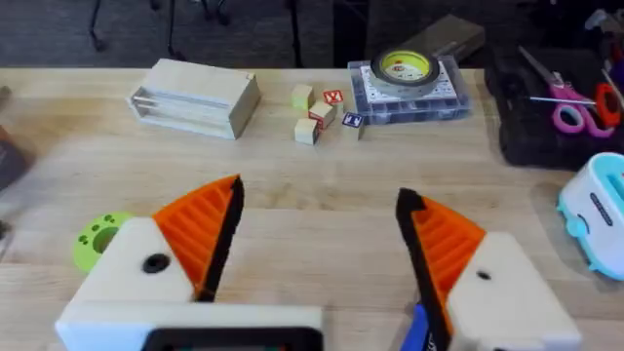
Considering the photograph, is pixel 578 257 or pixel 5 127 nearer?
pixel 578 257

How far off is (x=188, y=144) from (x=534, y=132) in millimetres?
522

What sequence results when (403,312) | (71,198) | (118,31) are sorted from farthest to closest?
(118,31), (71,198), (403,312)

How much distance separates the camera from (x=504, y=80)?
1.904 ft

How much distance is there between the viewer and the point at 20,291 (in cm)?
44.9

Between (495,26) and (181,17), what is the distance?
210.8 centimetres

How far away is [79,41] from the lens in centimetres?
238.7

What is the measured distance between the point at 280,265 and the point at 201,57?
2.05m

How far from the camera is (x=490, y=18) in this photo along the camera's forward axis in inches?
92.23

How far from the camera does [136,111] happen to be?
1.971ft

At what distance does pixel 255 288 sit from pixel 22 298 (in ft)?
0.95

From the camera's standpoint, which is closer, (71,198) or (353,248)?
(353,248)

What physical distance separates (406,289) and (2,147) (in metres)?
0.60

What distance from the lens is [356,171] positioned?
54.4 cm

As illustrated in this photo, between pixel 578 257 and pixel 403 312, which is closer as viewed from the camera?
pixel 403 312

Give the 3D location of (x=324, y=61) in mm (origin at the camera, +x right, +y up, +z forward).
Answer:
(46, 651, 2146)

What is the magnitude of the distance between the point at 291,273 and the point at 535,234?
1.070ft

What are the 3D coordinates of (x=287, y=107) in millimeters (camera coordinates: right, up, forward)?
(-52, 110, 631)

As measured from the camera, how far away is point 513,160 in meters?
0.53

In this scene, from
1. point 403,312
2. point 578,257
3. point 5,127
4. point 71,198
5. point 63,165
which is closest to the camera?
point 403,312

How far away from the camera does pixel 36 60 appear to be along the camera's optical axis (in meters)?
2.27

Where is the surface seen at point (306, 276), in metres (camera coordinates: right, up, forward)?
(-0.012, -0.134, 0.449)

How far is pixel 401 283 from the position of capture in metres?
0.44
